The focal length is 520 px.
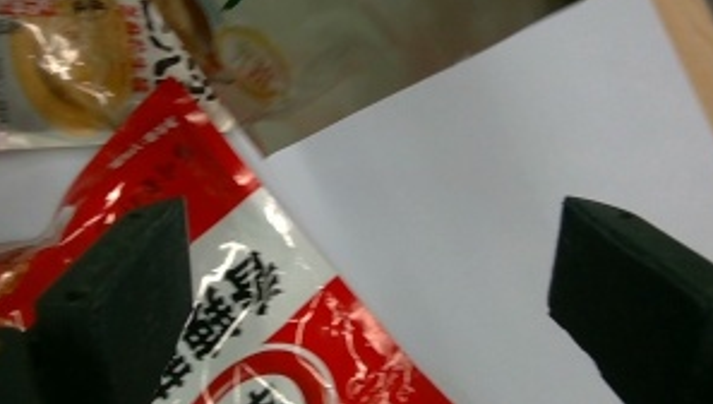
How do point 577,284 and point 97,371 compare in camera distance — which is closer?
point 97,371

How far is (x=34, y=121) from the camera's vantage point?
222 mm

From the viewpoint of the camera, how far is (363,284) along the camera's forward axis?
0.879ft

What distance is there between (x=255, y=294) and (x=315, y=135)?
90 millimetres

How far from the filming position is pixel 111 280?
6.9 centimetres

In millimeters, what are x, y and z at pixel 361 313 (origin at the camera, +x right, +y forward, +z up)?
(2, 262, -56)

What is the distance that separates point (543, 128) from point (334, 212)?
0.486ft

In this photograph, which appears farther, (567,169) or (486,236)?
(567,169)

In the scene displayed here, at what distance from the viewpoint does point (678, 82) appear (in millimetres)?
377

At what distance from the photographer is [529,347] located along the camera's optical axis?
0.291 metres

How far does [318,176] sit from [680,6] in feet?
1.142

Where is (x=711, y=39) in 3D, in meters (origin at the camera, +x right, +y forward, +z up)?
(0.284, 0.430, 0.130)

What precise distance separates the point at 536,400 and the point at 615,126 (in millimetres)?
183

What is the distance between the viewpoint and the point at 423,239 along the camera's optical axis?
0.285m

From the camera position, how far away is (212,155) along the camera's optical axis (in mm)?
243

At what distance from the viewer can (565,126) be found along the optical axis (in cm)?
33.5

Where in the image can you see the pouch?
[361,6]

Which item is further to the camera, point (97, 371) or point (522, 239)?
point (522, 239)
